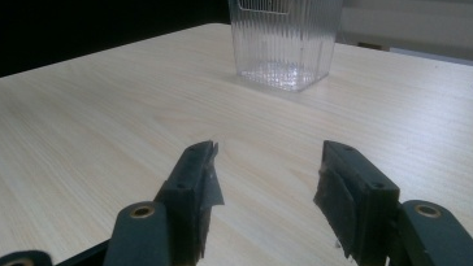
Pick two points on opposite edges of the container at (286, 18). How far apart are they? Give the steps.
True span ≈ 12.1 cm
Edge pixels: (233, 39), (334, 39)
Span in pixels = 334 − 233 = 101 px
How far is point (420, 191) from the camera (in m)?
0.198
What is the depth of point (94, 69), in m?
0.411
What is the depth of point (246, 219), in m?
0.182
